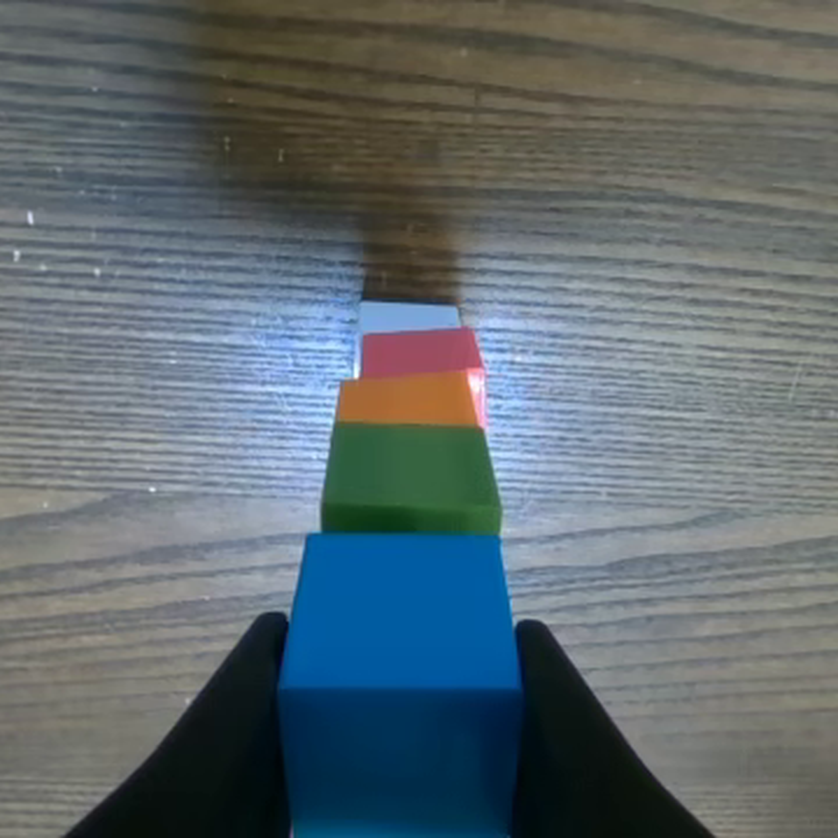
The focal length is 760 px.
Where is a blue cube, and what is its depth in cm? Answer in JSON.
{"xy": [396, 690], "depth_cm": 7.7}
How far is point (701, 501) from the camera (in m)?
0.229
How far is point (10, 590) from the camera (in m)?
0.240
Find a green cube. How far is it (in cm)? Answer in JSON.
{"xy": [408, 485], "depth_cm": 10.8}
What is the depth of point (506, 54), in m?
0.178
